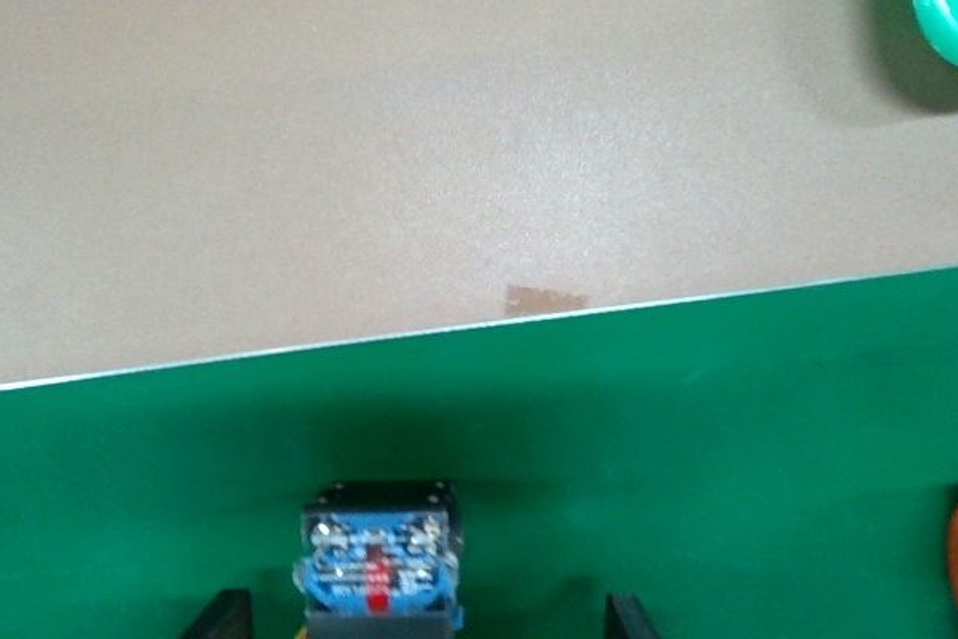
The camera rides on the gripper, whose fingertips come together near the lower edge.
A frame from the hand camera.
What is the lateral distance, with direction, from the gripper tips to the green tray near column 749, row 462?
right: 8.0 cm

